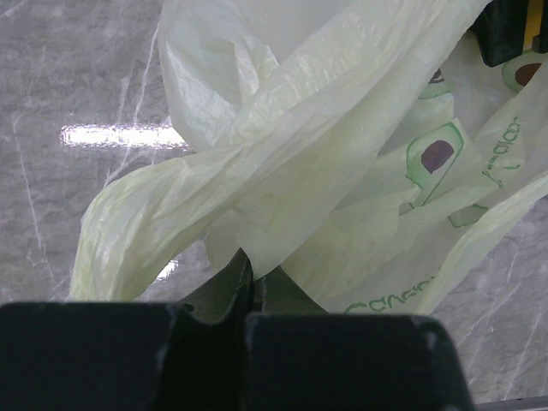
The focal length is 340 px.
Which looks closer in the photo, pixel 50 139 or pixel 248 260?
pixel 248 260

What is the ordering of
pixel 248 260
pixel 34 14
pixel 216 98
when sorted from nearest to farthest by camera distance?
pixel 248 260, pixel 216 98, pixel 34 14

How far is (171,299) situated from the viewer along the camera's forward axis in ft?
0.879

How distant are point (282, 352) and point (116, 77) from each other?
0.271 m

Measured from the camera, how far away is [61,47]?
0.792 feet

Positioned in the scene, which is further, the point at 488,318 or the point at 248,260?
the point at 488,318

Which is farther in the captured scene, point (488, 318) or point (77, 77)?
point (488, 318)

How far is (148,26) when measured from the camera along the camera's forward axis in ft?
0.818

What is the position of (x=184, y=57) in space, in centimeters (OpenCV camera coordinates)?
(-5.2, -8.8, 19.5)

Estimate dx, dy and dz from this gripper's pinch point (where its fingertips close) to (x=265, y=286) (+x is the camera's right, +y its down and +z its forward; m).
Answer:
(0.004, 0.004, -0.057)

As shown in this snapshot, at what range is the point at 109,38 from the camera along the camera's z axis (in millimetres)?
246

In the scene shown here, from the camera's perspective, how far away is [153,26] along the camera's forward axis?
250 millimetres

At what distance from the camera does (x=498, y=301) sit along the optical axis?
31.5 cm

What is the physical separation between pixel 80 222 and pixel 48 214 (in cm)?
2.4

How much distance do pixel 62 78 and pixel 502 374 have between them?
1.520 ft

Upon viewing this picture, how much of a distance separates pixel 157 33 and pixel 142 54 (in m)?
0.019

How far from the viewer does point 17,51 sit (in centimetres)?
23.7

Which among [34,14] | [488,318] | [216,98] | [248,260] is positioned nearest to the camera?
[248,260]

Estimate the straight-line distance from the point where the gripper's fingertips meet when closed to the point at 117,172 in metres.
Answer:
0.160

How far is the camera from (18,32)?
0.237m

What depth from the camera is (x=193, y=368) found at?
0.154ft

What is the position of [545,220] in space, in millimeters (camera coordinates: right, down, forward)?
(260, 12, 316)

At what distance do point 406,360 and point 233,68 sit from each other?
0.622ft

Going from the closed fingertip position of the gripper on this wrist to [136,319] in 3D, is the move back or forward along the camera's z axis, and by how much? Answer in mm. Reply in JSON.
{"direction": "back", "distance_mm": 116}

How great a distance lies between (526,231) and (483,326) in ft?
0.324

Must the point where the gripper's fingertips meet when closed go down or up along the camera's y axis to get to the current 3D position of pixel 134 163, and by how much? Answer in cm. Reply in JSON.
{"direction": "up", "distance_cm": 5.2}

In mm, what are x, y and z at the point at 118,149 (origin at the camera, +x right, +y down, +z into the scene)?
(-117, -44, 253)
